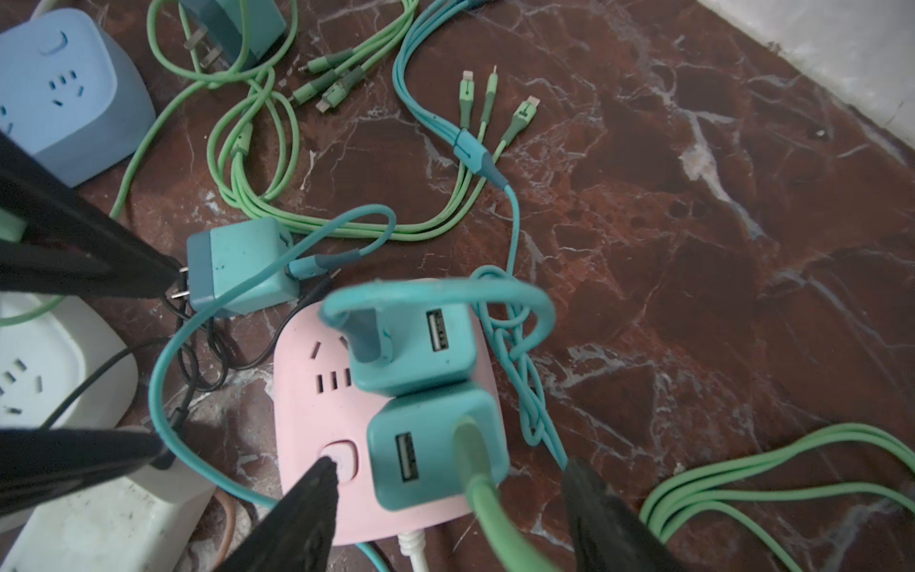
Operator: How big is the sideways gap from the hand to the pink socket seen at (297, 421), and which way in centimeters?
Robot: Left 6 centimetres
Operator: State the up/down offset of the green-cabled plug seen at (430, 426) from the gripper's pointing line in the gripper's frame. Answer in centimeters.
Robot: Up 1 centimetre
